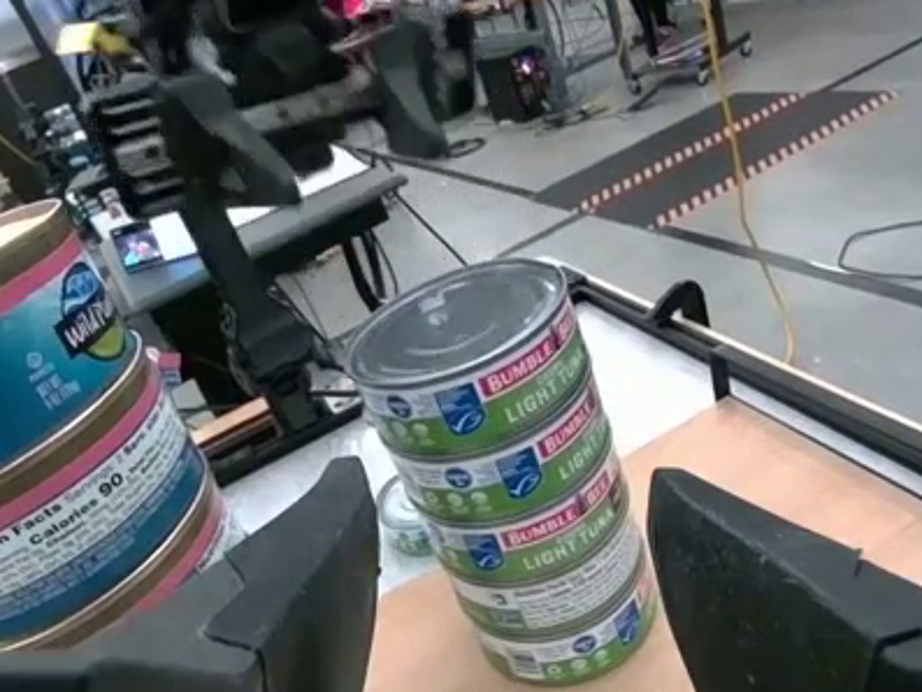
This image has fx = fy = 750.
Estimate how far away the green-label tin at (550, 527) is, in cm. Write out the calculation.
True size ≈ 7.3 cm
Edge pixels: (445, 565), (624, 501)
Apparent size = √((624 − 445)² + (565 − 501)²) = 190 px
Distance = focal length × true size / apparent size = 750 × 7.3 / 190 = 28.8 cm
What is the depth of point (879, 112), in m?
3.43
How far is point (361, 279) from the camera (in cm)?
169.4
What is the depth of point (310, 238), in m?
1.19
